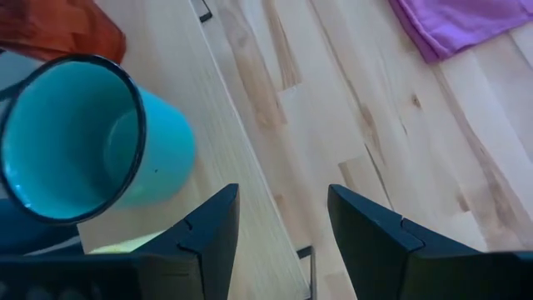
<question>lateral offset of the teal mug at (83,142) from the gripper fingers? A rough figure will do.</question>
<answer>0.17 m left or so.</answer>
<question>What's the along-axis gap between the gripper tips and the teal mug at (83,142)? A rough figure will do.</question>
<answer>The teal mug at (83,142) is 0.12 m ahead.</answer>
